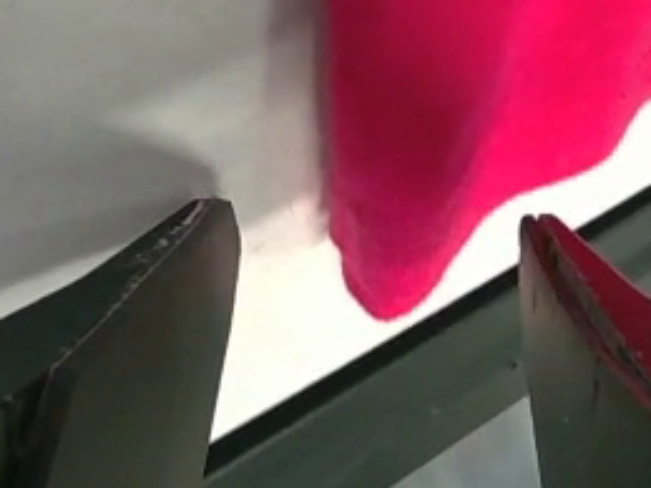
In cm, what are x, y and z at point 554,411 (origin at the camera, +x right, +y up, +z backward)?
(2.6, -1.9, -11.2)

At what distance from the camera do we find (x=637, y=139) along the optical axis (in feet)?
0.81

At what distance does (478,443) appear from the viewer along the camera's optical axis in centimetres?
45.5

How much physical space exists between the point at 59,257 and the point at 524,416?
36.5 cm

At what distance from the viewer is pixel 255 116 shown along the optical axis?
142 millimetres

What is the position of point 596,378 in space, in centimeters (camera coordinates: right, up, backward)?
(2.4, -1.2, -8.6)

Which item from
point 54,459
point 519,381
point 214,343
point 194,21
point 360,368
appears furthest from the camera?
point 519,381

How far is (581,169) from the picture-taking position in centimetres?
18.8

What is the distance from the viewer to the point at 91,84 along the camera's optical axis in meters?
0.12

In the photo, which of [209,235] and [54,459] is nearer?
[54,459]

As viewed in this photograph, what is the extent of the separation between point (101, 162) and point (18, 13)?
32 mm

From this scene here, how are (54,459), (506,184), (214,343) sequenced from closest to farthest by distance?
(54,459) → (214,343) → (506,184)

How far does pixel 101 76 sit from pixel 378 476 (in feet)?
0.95

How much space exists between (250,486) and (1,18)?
213mm

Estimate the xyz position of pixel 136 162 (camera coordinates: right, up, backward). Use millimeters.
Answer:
(-25, 11, -135)

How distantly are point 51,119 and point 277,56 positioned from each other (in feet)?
0.10

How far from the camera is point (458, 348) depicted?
1.004 ft

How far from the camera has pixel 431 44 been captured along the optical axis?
0.425 feet

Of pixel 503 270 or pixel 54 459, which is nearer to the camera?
pixel 54 459

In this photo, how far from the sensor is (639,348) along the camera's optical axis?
0.09m

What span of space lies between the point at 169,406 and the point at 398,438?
24.7 cm

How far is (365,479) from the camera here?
0.37 m
